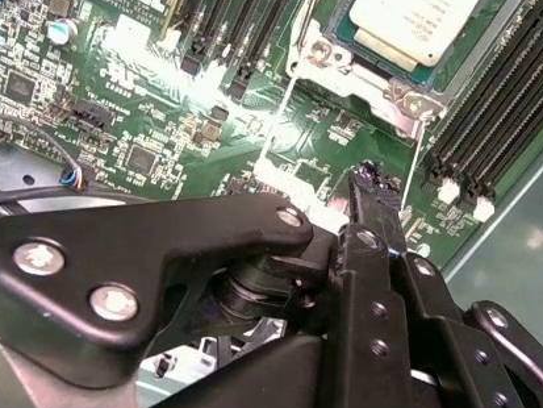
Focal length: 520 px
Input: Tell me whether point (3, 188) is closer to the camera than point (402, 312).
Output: no
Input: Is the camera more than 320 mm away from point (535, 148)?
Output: no
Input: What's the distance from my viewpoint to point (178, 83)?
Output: 235 mm
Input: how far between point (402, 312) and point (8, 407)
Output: 65 mm
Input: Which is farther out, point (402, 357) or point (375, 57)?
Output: point (375, 57)
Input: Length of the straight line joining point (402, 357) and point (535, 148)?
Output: 188 mm
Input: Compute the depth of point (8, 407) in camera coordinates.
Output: 70 mm
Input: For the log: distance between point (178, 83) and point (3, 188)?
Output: 113 mm
